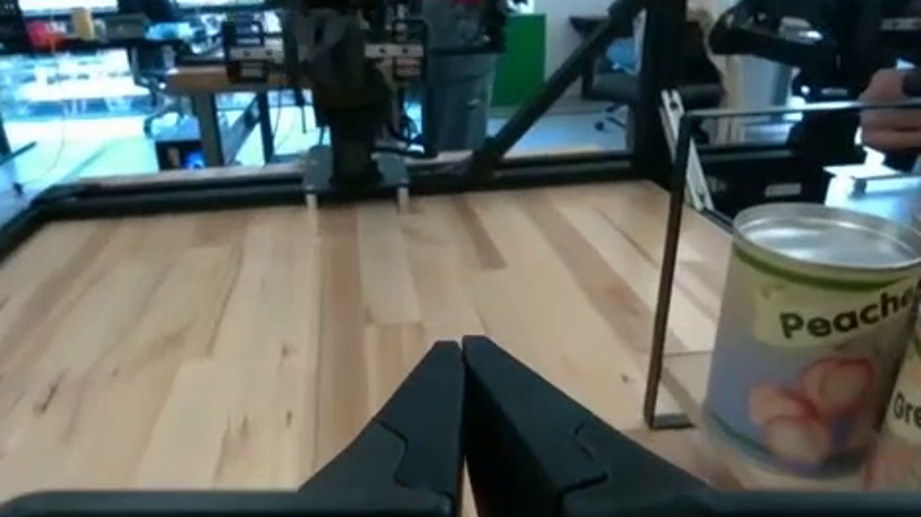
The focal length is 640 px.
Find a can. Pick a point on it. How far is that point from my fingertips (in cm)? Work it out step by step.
Where the fingertips would meet: pixel (457, 365), depth ≈ 11.0 cm
Can: pixel (825, 271), depth ≈ 22.9 cm
Forward = object depth − fingertip depth = 22.9 − 11.0 = 11.9 cm
Right of the fingertips ≈ 14.6 cm
Down from the fingertips ≈ -1.3 cm
Straight-line distance = √(forward² + right² + down²) = √(11.9² + 14.6² + (-1.3)²) = 18.9 cm
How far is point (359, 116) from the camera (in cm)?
71.2
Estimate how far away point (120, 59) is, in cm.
386.9
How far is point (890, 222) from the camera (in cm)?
25.4
